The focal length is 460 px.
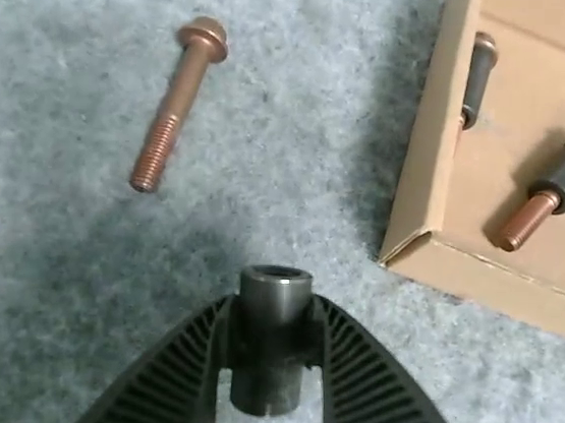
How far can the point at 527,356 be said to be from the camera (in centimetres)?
16.7

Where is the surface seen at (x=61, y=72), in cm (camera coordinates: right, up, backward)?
(-8.5, 5.3, -18.1)

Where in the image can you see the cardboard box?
(435, 150)

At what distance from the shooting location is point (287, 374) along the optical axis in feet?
0.375

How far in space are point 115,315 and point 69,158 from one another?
60mm

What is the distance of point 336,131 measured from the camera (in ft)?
0.628

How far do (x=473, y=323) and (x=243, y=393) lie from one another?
9.8 centimetres

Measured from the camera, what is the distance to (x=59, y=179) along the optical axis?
16.4cm

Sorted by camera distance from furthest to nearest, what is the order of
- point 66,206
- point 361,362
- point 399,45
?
point 399,45 → point 66,206 → point 361,362

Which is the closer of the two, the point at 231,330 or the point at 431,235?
the point at 231,330

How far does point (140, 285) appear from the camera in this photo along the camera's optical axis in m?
0.155

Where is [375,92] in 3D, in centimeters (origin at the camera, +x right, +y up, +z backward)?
(4.1, 5.3, -20.3)

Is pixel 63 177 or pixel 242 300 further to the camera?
pixel 63 177

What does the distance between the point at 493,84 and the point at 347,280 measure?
0.406 feet

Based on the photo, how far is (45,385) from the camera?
0.140m

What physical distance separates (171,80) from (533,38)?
7.14 inches

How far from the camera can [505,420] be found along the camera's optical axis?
157 millimetres

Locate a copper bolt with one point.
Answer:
(178,105)

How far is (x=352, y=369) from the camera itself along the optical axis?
94mm

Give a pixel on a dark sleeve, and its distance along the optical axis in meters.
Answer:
[270, 334], 0.113 meters
